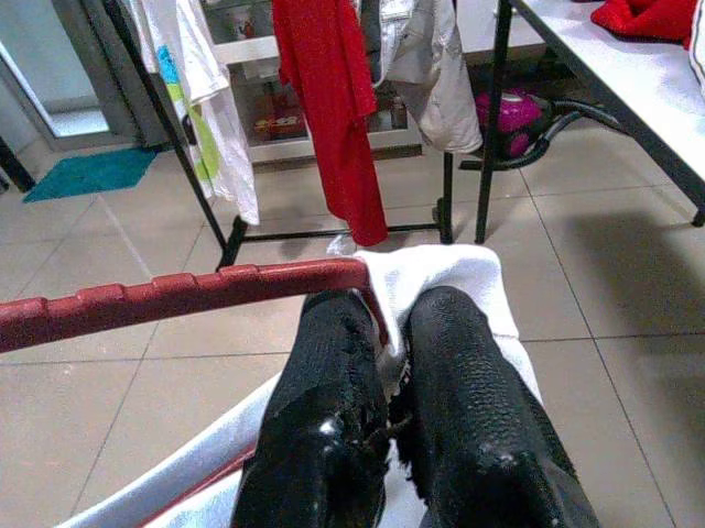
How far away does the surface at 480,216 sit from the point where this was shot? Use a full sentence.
From the lens, the surface at 480,216 is about 1164 mm away.
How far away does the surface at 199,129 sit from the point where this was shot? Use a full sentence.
From the lens, the surface at 199,129 is about 1059 mm away.
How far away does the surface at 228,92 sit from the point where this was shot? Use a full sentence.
From the lens, the surface at 228,92 is about 869 mm away.
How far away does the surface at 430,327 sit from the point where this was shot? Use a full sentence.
From the lens, the surface at 430,327 is about 74 mm away.
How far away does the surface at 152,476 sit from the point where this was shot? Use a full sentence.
From the lens, the surface at 152,476 is about 110 mm away.
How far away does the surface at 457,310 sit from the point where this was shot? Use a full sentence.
From the lens, the surface at 457,310 is about 76 mm away.
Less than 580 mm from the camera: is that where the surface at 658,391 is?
Nope
